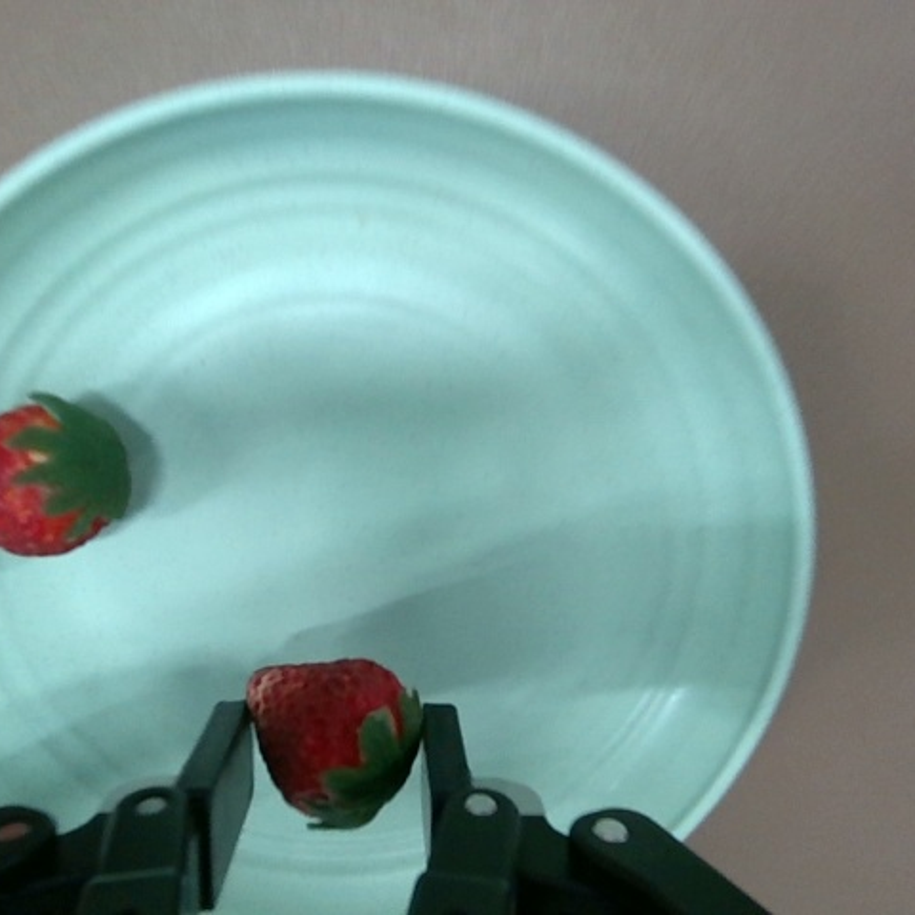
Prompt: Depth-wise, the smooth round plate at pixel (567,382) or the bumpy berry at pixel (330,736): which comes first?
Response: The bumpy berry.

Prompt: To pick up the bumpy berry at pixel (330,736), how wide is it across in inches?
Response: 1.2 inches.

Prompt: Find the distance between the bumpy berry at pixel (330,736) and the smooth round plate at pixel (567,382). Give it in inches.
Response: 3.5 inches.

